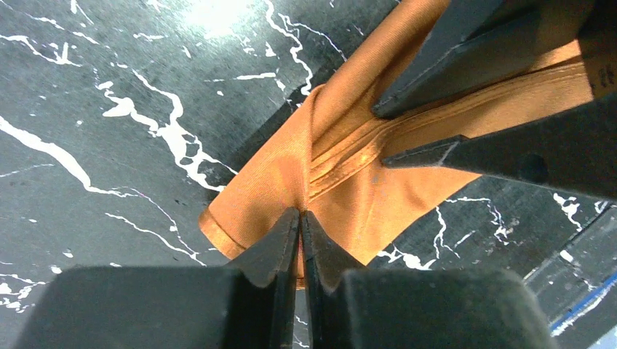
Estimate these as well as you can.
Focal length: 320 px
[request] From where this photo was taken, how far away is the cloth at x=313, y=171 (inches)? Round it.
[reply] around 6 in
